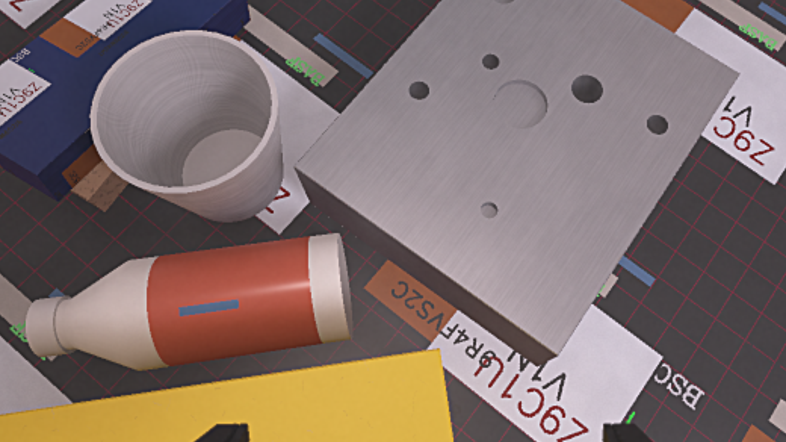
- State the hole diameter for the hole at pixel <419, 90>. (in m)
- 0.012 metres
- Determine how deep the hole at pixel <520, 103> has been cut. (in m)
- 0.004 metres
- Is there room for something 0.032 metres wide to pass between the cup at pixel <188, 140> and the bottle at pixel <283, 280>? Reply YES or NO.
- NO
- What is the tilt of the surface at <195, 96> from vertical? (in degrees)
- 9 deg
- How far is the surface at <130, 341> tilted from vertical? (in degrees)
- 51 deg
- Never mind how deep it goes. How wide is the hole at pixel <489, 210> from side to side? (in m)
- 0.009 metres
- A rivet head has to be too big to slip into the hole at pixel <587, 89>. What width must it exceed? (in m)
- 0.018 metres
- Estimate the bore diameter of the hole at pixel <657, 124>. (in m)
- 0.012 metres
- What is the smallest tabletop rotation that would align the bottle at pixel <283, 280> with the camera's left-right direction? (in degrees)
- 7 deg
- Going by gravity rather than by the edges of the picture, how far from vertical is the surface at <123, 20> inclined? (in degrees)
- 79 deg
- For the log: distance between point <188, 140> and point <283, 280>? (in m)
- 0.130 metres
